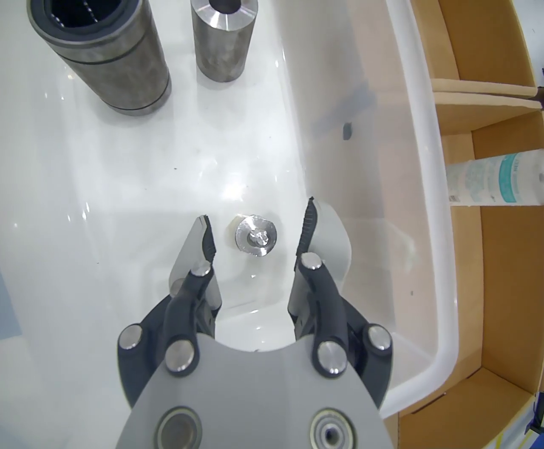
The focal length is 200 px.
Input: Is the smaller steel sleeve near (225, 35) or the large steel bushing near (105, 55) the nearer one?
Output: It's the large steel bushing.
